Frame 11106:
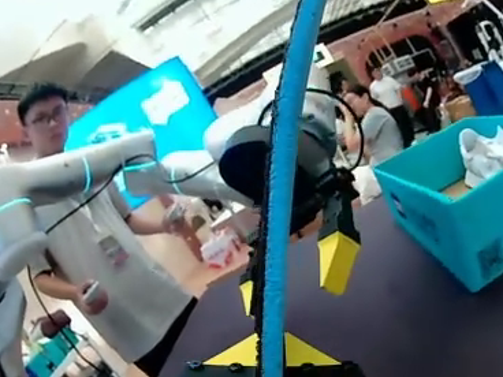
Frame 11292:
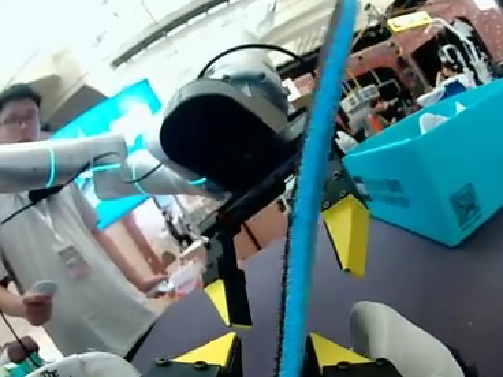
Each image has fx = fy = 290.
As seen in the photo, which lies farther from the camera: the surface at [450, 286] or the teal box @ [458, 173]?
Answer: The teal box @ [458, 173] is farther.
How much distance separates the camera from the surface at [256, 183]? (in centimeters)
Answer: 23.0 centimetres.
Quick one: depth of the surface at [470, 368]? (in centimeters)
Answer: Roughly 12.8 centimetres.
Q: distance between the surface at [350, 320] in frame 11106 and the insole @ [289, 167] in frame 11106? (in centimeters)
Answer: I get 41.3 centimetres.
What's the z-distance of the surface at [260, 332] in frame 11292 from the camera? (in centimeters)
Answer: I'd estimate 37.7 centimetres.
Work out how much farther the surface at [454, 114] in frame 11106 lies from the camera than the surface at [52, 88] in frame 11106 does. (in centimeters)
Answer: 295.7 centimetres more distance.
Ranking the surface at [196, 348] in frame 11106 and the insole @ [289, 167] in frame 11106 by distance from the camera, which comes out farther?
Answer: The surface at [196, 348] in frame 11106 is further away.
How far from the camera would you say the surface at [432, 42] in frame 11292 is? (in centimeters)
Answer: It's roughly 432.8 centimetres from the lens.
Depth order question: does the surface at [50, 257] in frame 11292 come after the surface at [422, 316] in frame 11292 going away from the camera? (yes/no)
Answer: Yes.
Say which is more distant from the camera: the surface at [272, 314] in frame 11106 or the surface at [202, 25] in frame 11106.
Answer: The surface at [202, 25] in frame 11106, I'd say.
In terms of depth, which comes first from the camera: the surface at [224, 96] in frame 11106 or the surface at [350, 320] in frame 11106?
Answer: The surface at [350, 320] in frame 11106 is in front.
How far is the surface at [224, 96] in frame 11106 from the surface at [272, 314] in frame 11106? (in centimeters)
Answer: The distance is about 731.1 centimetres.
